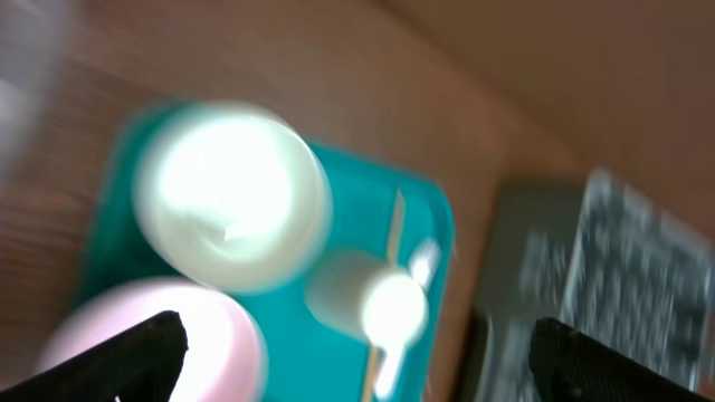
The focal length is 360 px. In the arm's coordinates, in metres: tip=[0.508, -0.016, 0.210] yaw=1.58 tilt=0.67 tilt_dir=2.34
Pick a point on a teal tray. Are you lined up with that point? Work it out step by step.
Teal tray: at (316, 357)
Where the gripper would land if it went straight down: (221, 242)
Error right in the image ≈ 0.082 m
Error up in the image ≈ -0.108 m
Image right, in the arm's axes = (cos(yaw), sin(yaw)) = (cos(1.58), sin(1.58)) = (-0.009, 1.000)
Image up, in the arm's axes = (-sin(yaw), cos(yaw)) = (-1.000, -0.009)
Move = error right × image right + error up × image up = 0.082 × (-0.009, 1.000) + (-0.108) × (-1.000, -0.009) = (0.107, 0.083) m
Goal = tip + move = (0.508, -0.016) + (0.107, 0.083) = (0.615, 0.067) m
Length of the move = √(0.107² + 0.083²) = 0.135 m
Lined up (within 0.02 m)? 0.135 ≥ 0.02, so no
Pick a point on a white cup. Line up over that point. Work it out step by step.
White cup: at (235, 200)
Where the gripper would land if it went straight down: (221, 242)
Error right in the image ≈ 0.009 m
Error up in the image ≈ 0.032 m
Image right, in the arm's axes = (cos(yaw), sin(yaw)) = (cos(1.58), sin(1.58)) = (-0.009, 1.000)
Image up, in the arm's axes = (-sin(yaw), cos(yaw)) = (-1.000, -0.009)
Move = error right × image right + error up × image up = 0.009 × (-0.009, 1.000) + 0.032 × (-1.000, -0.009) = (-0.032, 0.009) m
Goal = tip + move = (0.508, -0.016) + (-0.032, 0.009) = (0.476, -0.007) m
Length of the move = √((-0.032)² + 0.009²) = 0.033 m
Already lined up (within 0.02 m)? 0.033 ≥ 0.02, so no
